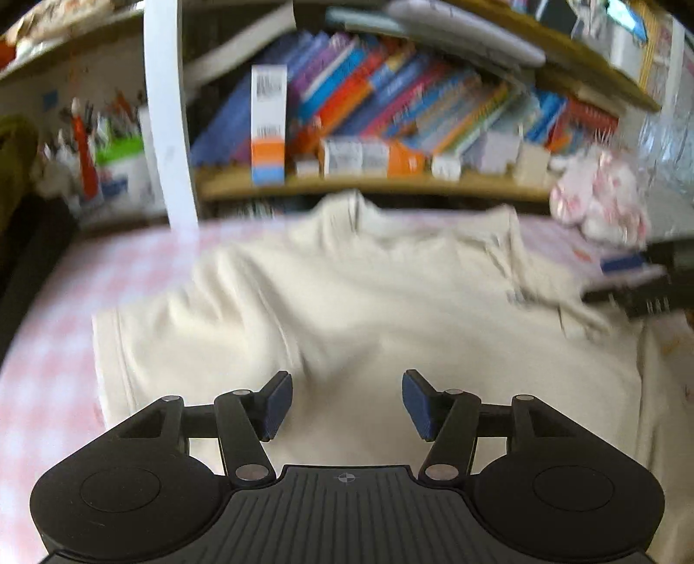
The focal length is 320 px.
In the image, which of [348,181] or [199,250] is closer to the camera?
[199,250]

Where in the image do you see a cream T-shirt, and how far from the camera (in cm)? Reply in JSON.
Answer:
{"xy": [356, 304], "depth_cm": 27.1}

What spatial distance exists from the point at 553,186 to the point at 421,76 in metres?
0.294

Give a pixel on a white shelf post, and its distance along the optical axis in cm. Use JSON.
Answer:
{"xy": [167, 113], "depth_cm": 26.9}

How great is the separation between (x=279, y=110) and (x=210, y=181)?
0.130 m

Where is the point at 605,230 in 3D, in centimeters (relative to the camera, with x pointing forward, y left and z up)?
(40.3, -43.6, 10.5)

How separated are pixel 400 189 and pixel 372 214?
78 mm

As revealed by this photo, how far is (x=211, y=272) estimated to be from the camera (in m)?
0.285

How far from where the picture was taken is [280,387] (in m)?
0.116

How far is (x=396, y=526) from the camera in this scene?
4.4cm

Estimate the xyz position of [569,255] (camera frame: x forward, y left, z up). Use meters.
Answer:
(0.379, -0.320, 0.053)

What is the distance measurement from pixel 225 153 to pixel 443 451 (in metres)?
0.447

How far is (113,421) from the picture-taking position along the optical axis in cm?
16.4

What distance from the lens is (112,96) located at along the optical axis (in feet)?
1.203

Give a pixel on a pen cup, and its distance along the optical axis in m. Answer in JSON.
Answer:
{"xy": [122, 165], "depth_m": 0.336}

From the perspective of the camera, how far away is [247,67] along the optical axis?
0.332m

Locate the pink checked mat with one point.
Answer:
(52, 347)

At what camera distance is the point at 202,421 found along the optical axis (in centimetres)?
8.5

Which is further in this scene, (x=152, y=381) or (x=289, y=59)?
(x=289, y=59)

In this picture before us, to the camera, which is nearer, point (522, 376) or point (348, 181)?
point (522, 376)

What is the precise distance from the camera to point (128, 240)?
33.3 cm
